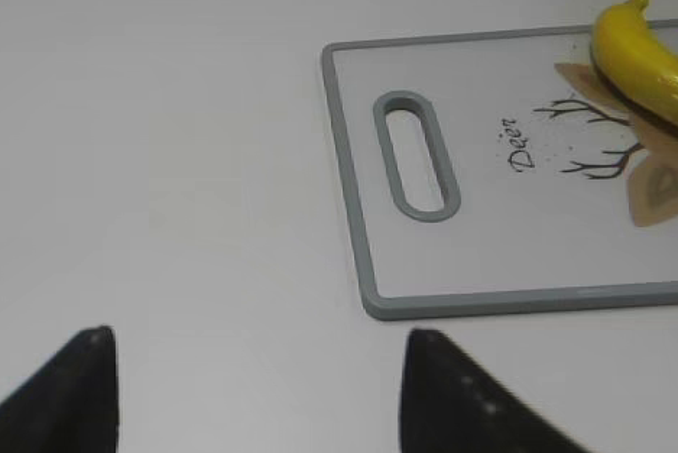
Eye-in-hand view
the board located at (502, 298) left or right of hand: right
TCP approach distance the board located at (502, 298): 234mm
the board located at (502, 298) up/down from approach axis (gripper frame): 112mm down
